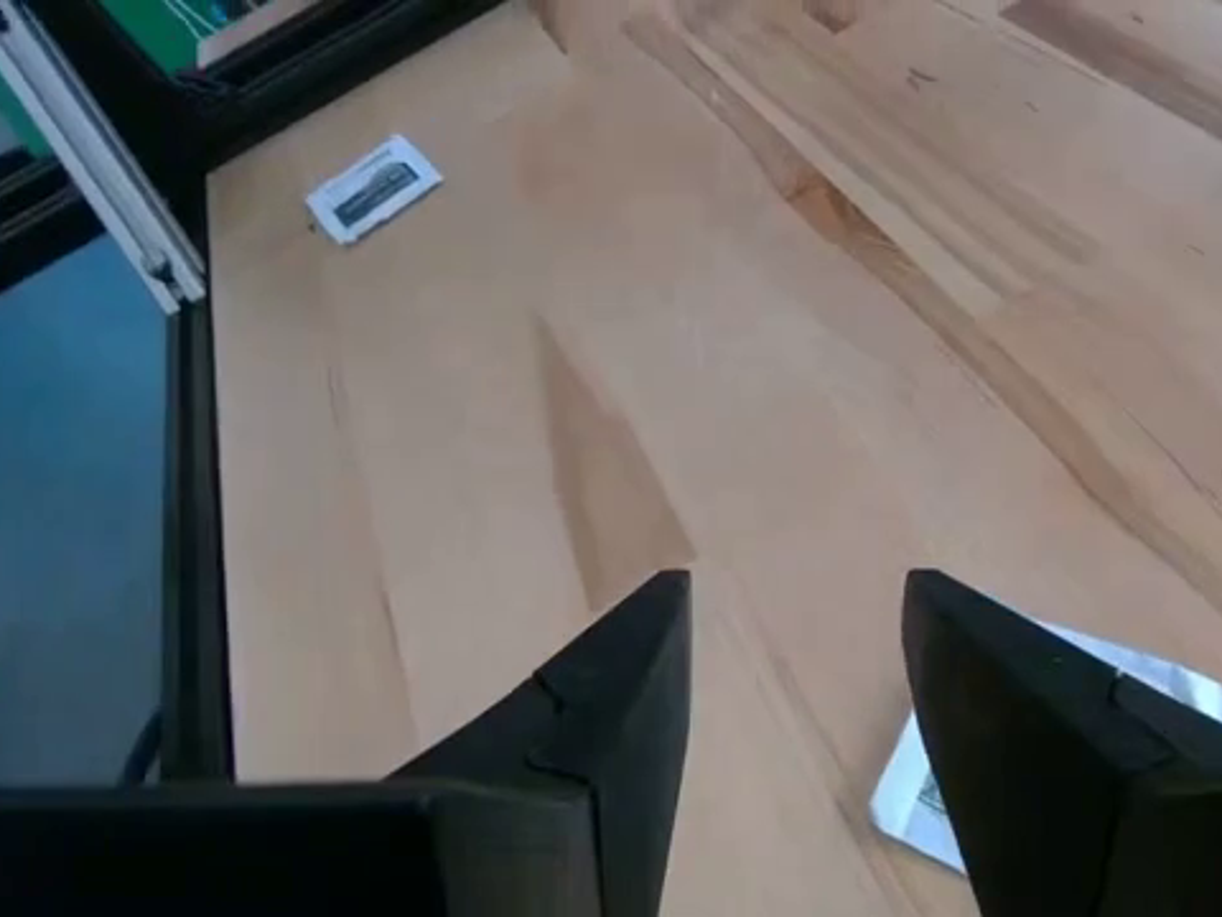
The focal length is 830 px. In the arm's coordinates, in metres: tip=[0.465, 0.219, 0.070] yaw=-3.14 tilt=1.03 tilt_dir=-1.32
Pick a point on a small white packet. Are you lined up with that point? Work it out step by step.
Small white packet: pixel (390, 179)
Spot straight below the gripper: (918, 750)
Gap right in the image ≈ -0.189 m
Gap up in the image ≈ 0.250 m
Image right, in the arm's axes = (cos(yaw), sin(yaw)) = (cos(-3.14), sin(-3.14)) = (-1.000, -0.002)
Image up, in the arm's axes = (-sin(yaw), cos(yaw)) = (0.002, -1.000)
Move = gap right * image right + gap up * image up = -0.189 * (-1.000, -0.002) + 0.250 * (0.002, -1.000) = (0.190, -0.250) m
New position = tip + move = (0.465, 0.219) + (0.190, -0.250) = (0.655, -0.031) m
Length of the move = sqrt(0.190^2 + (-0.250)^2) = 0.314 m
Lined up (within 0.02 m)? 0.314 >= 0.02, so no
